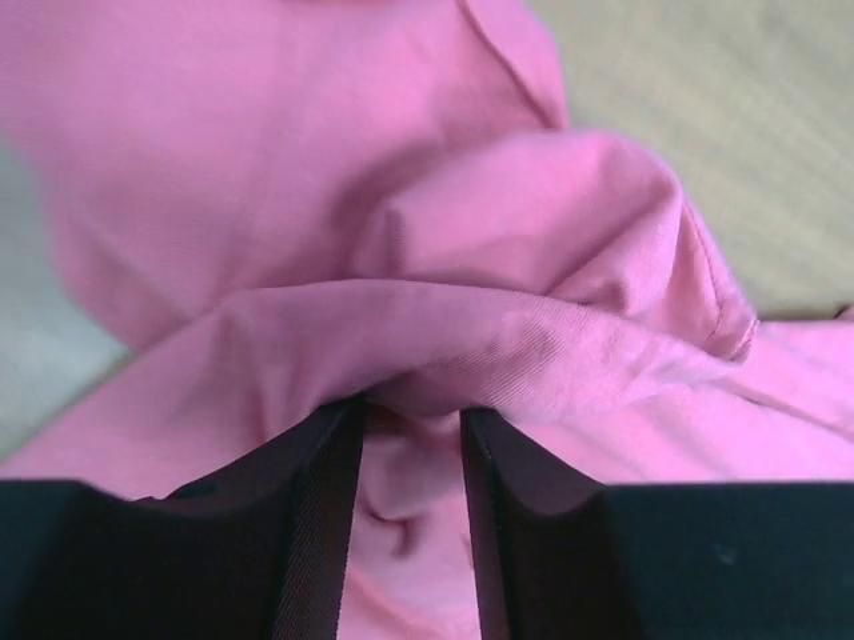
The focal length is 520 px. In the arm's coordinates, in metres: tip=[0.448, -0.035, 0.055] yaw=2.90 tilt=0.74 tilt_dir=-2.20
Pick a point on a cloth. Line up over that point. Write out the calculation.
Cloth: at (315, 203)
Where the gripper would land: (408, 392)
Offset right in the picture ≈ -0.021 m
Offset up in the picture ≈ 0.053 m
Picture right, in the arm's axes = (cos(yaw), sin(yaw)) = (cos(2.90), sin(2.90)) = (-0.971, 0.239)
Picture up, in the arm's axes = (-sin(yaw), cos(yaw)) = (-0.239, -0.971)
Move = offset right · picture right + offset up · picture up = -0.021 · (-0.971, 0.239) + 0.053 · (-0.239, -0.971) = (0.008, -0.056) m
New position = tip + move = (0.448, -0.035) + (0.008, -0.056) = (0.456, -0.091) m
Distance to move = √(0.008² + (-0.056)²) = 0.057 m
Lined up to begin with (within 0.02 m)? 0.057 ≥ 0.02, so no
